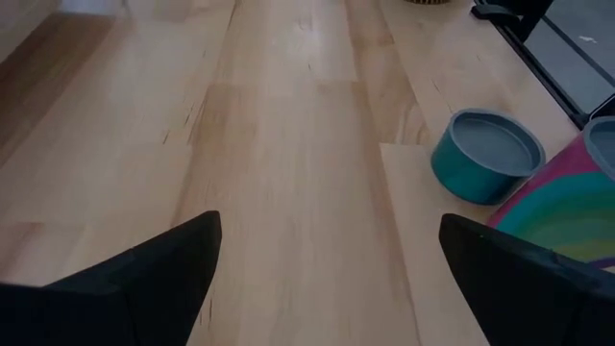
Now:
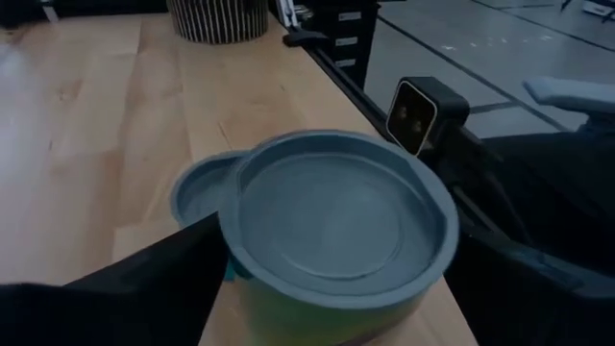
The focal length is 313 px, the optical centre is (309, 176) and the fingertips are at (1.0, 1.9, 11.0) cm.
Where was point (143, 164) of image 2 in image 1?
[382, 99]
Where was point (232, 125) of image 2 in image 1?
[443, 83]
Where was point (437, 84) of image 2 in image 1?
out of view
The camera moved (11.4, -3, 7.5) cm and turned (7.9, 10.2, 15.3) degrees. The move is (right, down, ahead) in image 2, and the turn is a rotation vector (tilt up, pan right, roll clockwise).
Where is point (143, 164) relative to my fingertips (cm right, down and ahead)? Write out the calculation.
Match in image 1: (382, 99)
Lens distortion: small
With the camera's turn undone = (382, 99) rotated by (-7.9, -10.2, -15.3) degrees = (308, 136)
Parallax in x = 308 − 143 = 165 px
Pixels from centre = 308 − 309 = -1 px
Depth = (focal length × move right − pixels from centre × move ahead) / parallax = (313 × 11.4 − (-1) × 7.5) / 165 = (3568.2 − (-7.5)) / 165 = 3575.7 / 165 = 21.7 cm
Right of the camera = (x − centre x) × depth / focal length = (143 − 309) × 21.7 / 313 = -11.5 cm
Down from the camera = (y − centre y) × depth / focal length = (164 − 176) × 21.7 / 313 = -0.8 cm
From the fingertips = (right, down, depth) − fingertips = (-11.5, -0.8, 21.7) − (1.0, 1.9, 11.0) = (-12.5, -2.7, 10.7) cm
Between the fingers? no
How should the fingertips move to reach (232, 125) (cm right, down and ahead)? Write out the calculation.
Match in image 1: (443, 83)
Lens distortion: small
With the camera's turn undone = (443, 83) rotated by (-7.9, -10.2, -15.3) degrees = (357, 109)
Parallax in x = 357 − 232 = 125 px
Pixels from centre = 357 − 309 = 48 px
Depth = (focal length × move right − pixels from centre × move ahead) / parallax = (313 × 11.4 − 48 × 7.5) / 125 = (3568.2 − 360) / 125 = 3208.2 / 125 = 25.7 cm
Right of the camera = (x − centre x) × depth / focal length = (232 − 309) × 25.7 / 313 = -6.3 cm
Down from the camera = (y − centre y) × depth / focal length = (125 − 176) × 25.7 / 313 = -4.2 cm
From the fingertips = (right, down, depth) − fingertips = (-6.3, -4.2, 25.7) − (1.0, 1.9, 11.0) = (-7.3, -6.1, 14.7) cm
Between the fingers? no
